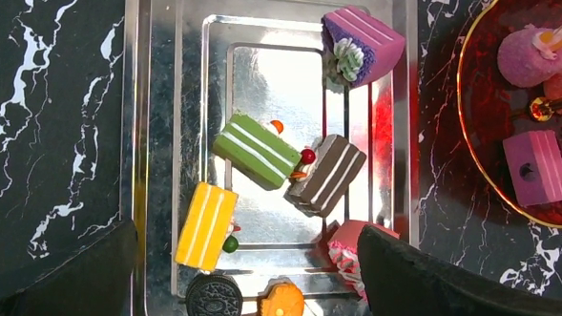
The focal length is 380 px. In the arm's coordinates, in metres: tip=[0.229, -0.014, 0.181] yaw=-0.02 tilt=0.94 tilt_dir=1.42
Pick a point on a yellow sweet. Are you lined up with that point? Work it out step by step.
Yellow sweet: pixel (213, 202)
Going straight down, the gripper lands at: (215, 218)
Error right in the image ≈ -0.002 m
Error up in the image ≈ 0.012 m
Image right, in the arm's axes = (cos(yaw), sin(yaw)) = (cos(-0.02), sin(-0.02)) = (1.000, -0.020)
Image up, in the arm's axes = (-sin(yaw), cos(yaw)) = (0.020, 1.000)
Move = error right × image right + error up × image up = -0.002 × (1.000, -0.020) + 0.012 × (0.020, 1.000) = (-0.002, 0.012) m
Target = tip + move = (0.229, -0.014) + (-0.002, 0.012) = (0.227, -0.002) m
Length of the move = √((-0.002)² + 0.012²) = 0.012 m
Lined up (within 0.02 m)? 0.012 < 0.02, so yes
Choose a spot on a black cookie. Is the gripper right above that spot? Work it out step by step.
Black cookie: pixel (213, 295)
Going straight down, the gripper lands at: (215, 218)
Error right in the image ≈ 0.000 m
Error up in the image ≈ -0.062 m
Image right, in the arm's axes = (cos(yaw), sin(yaw)) = (cos(-0.02), sin(-0.02)) = (1.000, -0.020)
Image up, in the arm's axes = (-sin(yaw), cos(yaw)) = (0.020, 1.000)
Move = error right × image right + error up × image up = 0.000 × (1.000, -0.020) + (-0.062) × (0.020, 1.000) = (-0.001, -0.062) m
Target = tip + move = (0.229, -0.014) + (-0.001, -0.062) = (0.228, -0.076) m
Length of the move = √((-0.001)² + (-0.062)²) = 0.062 m
Lined up (within 0.02 m)? 0.062 ≥ 0.02, so no
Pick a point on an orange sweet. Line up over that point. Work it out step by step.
Orange sweet: pixel (282, 305)
Going straight down, the gripper lands at: (215, 218)
Error right in the image ≈ 0.056 m
Error up in the image ≈ -0.071 m
Image right, in the arm's axes = (cos(yaw), sin(yaw)) = (cos(-0.02), sin(-0.02)) = (1.000, -0.020)
Image up, in the arm's axes = (-sin(yaw), cos(yaw)) = (0.020, 1.000)
Move = error right × image right + error up × image up = 0.056 × (1.000, -0.020) + (-0.071) × (0.020, 1.000) = (0.055, -0.072) m
Target = tip + move = (0.229, -0.014) + (0.055, -0.072) = (0.284, -0.086) m
Length of the move = √(0.055² + (-0.072)²) = 0.091 m
Already lined up (within 0.02 m)? 0.091 ≥ 0.02, so no
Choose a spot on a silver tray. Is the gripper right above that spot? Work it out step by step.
Silver tray: pixel (223, 24)
Going straight down, the gripper lands at: (215, 218)
Error right in the image ≈ 0.007 m
Error up in the image ≈ 0.166 m
Image right, in the arm's axes = (cos(yaw), sin(yaw)) = (cos(-0.02), sin(-0.02)) = (1.000, -0.020)
Image up, in the arm's axes = (-sin(yaw), cos(yaw)) = (0.020, 1.000)
Move = error right × image right + error up × image up = 0.007 × (1.000, -0.020) + 0.166 × (0.020, 1.000) = (0.010, 0.166) m
Target = tip + move = (0.229, -0.014) + (0.010, 0.166) = (0.239, 0.152) m
Length of the move = √(0.010² + 0.166²) = 0.166 m
Lined up (within 0.02 m)? 0.166 ≥ 0.02, so no
